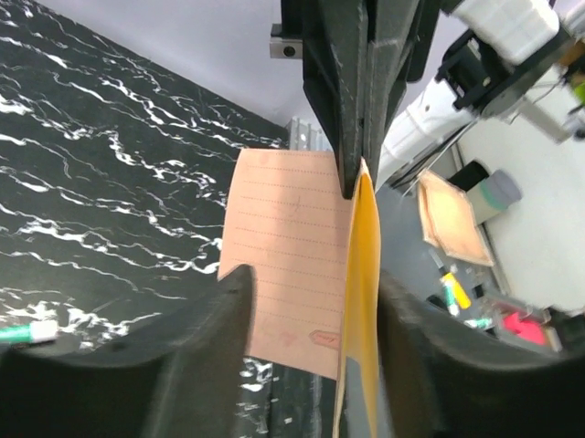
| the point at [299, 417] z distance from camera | 506 millimeters |
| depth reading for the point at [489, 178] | 2575 millimeters |
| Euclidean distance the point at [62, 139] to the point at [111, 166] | 69 millimeters |
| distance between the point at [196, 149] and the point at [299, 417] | 443 millimeters |
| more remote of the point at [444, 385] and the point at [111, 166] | the point at [111, 166] |
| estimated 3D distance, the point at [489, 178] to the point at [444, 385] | 2849 millimeters |
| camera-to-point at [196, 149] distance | 674 millimeters |
